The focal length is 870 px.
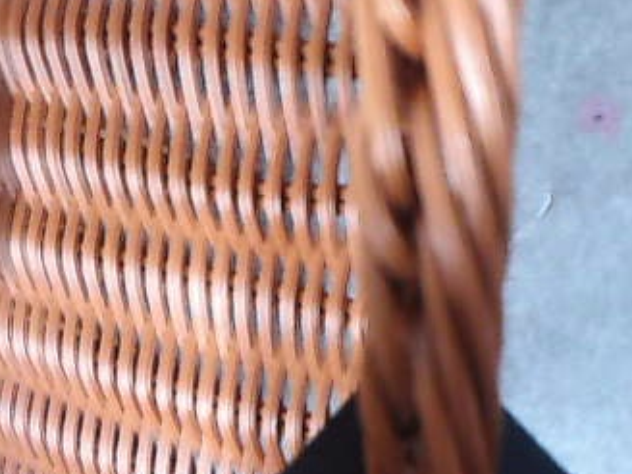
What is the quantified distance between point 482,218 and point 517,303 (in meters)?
0.169

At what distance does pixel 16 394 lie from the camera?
21.4cm

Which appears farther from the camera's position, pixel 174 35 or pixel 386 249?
pixel 174 35

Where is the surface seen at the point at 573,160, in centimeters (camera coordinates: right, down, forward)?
(6.8, -2.0, 22.5)

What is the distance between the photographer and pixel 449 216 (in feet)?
0.260

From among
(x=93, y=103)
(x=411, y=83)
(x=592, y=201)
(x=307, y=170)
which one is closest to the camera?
(x=411, y=83)

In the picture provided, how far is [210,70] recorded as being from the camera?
169 mm

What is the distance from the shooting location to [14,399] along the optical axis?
0.215 metres

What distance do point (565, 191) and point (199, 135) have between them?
0.105m

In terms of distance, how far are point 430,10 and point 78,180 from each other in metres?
0.130

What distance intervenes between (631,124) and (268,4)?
10.7 centimetres

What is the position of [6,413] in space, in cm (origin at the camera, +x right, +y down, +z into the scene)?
(-7.2, 4.1, 21.7)

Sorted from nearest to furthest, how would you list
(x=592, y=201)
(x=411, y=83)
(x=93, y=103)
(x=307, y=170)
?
(x=411, y=83), (x=307, y=170), (x=93, y=103), (x=592, y=201)

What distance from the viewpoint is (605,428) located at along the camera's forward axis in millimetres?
243

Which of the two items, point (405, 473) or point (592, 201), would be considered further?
point (592, 201)

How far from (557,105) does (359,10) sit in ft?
0.506

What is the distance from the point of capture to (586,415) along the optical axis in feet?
0.799

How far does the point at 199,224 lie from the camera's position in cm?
17.8

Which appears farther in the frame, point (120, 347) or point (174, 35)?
point (120, 347)

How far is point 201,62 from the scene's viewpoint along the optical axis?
17.0 cm

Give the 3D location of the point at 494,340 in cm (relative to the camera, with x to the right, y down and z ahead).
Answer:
(1.7, 1.0, 8.3)

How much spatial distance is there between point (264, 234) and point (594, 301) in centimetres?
10.9

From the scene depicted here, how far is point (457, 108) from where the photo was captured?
77 millimetres
